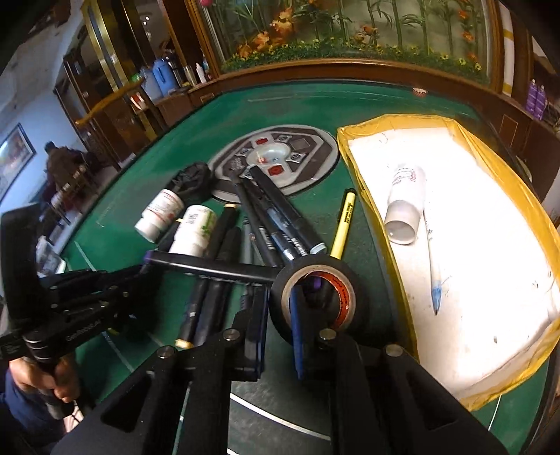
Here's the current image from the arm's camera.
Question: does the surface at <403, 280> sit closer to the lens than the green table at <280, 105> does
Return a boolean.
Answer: true

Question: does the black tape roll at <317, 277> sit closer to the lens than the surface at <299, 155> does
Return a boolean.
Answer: true

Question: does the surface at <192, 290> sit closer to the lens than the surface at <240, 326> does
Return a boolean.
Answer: false

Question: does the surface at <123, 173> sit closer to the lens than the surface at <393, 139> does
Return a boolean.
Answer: false

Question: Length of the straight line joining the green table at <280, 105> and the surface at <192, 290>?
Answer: 43.1 centimeters

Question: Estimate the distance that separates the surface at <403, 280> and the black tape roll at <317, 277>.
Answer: 7.2 centimeters

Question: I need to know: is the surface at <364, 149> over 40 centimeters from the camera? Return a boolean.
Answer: false

